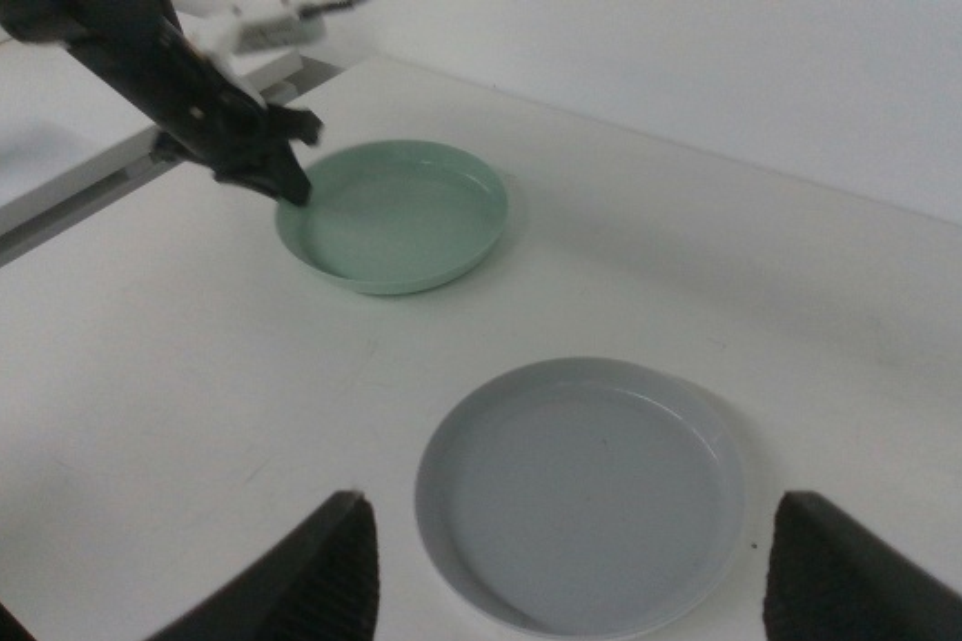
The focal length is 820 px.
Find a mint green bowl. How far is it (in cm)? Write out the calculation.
Position in the image: (392, 216)
Opposite edges: (274, 217), (507, 217)
Apparent size = 507 − 274 = 233 px
Physical size ≈ 18.7 cm
Depth = focal length × physical size ÷ apparent size = 820 × 18.7 ÷ 233 = 65.8 cm
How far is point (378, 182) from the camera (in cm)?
72.9
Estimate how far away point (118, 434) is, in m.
0.546
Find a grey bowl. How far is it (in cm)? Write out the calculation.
Position in the image: (579, 498)
Opposite edges: (420, 466), (743, 531)
Apparent size = √((743 − 420)² + (531 − 466)²) = 329 px
Physical size ≈ 18.3 cm
Depth = focal length × physical size ÷ apparent size = 820 × 18.3 ÷ 329 = 45.6 cm
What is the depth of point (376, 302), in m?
0.620
